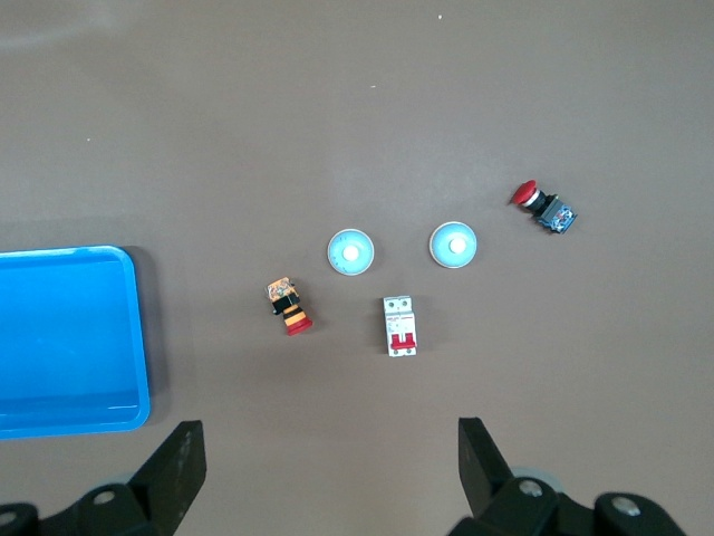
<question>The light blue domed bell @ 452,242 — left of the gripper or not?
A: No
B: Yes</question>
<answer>A</answer>
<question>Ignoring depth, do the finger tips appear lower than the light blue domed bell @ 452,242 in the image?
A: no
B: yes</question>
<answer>B</answer>
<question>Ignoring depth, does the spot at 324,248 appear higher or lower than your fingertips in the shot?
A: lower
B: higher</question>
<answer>B</answer>
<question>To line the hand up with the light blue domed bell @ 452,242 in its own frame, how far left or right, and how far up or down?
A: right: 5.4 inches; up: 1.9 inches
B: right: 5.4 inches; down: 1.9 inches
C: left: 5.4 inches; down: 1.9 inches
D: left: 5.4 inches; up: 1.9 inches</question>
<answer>A</answer>
